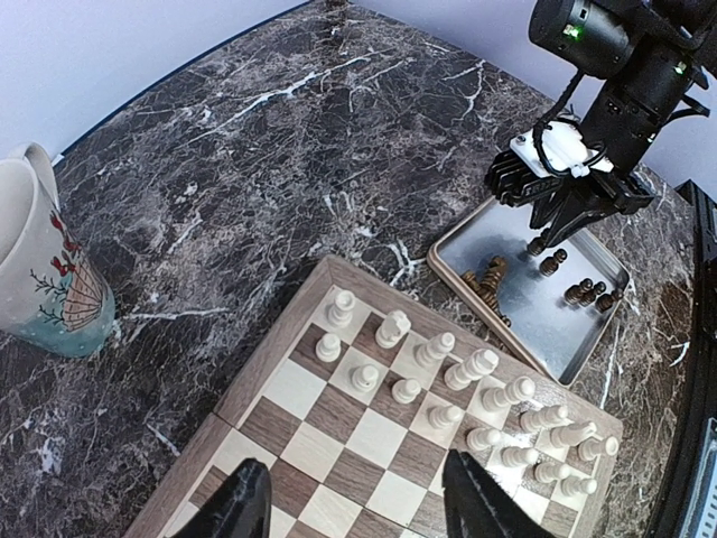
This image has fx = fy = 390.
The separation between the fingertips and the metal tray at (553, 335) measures 27.7 centimetres.
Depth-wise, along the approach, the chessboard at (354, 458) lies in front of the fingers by 9.2 centimetres.
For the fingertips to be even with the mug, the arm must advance 9.7 centimetres.
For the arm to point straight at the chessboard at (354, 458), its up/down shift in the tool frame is 11.0 centimetres down.
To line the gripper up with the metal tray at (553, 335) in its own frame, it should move 17.7 centimetres right and 8.9 centimetres down.
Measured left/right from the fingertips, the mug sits 17.8 centimetres left.
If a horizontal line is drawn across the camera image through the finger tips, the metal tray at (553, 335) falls above it.
